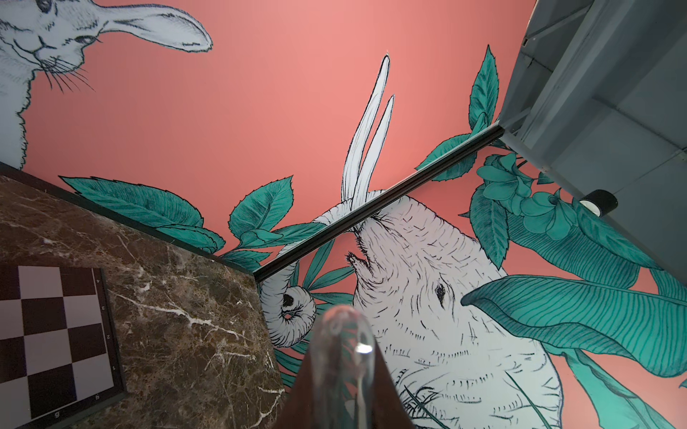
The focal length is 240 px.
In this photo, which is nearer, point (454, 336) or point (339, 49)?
point (339, 49)

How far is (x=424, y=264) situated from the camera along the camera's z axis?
0.71 metres

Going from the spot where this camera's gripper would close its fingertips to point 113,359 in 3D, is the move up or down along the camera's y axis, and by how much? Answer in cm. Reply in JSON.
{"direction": "down", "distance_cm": 10.5}

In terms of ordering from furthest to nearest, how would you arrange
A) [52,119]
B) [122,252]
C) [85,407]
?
[122,252] > [52,119] > [85,407]

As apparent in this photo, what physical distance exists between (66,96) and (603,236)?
1.05m

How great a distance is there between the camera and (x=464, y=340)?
601 millimetres

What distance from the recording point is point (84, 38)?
26.2cm

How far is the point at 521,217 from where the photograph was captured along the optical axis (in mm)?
675

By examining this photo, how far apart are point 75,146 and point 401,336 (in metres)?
0.74

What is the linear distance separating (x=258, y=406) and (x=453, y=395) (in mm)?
442

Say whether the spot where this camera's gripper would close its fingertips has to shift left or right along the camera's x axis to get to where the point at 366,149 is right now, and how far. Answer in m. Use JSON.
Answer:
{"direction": "right", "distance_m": 0.077}

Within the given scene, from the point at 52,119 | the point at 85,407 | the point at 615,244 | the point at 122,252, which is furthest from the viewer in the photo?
the point at 615,244

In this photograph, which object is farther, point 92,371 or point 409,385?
point 409,385

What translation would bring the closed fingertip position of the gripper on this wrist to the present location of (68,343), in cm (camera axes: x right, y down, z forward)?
(-26.2, 7.3, 13.8)

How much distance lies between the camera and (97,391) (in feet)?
0.78

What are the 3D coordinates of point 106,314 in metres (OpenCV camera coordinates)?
(-0.266, 0.116, 0.277)

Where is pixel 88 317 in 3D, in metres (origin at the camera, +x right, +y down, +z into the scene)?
(-0.269, 0.111, 0.259)

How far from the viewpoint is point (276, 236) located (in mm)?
736

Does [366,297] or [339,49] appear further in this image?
[366,297]

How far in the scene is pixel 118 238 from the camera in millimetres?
374

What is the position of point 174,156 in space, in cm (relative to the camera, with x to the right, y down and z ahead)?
(-27.4, -8.2, 40.5)

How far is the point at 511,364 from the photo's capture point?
0.55 meters

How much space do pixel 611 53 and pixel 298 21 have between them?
5.971 ft

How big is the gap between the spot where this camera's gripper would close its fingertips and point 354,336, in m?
0.04

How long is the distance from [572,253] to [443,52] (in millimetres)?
561

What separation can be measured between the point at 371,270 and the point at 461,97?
532 millimetres

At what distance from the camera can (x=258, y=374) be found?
0.53 meters
